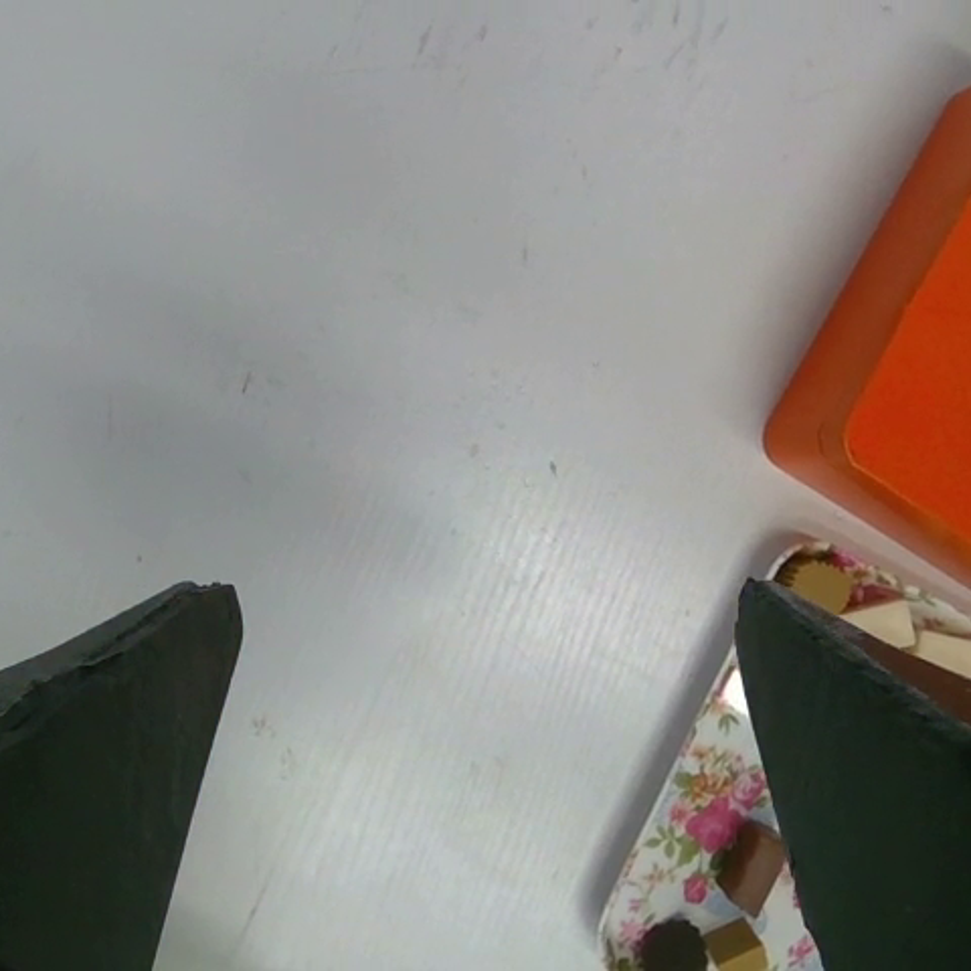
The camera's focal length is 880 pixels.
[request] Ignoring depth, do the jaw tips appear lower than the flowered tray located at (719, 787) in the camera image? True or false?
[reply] false
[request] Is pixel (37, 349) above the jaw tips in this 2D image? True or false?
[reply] true
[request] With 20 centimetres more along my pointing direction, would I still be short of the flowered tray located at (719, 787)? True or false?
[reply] false
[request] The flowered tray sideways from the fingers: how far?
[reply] right: 10.4 centimetres
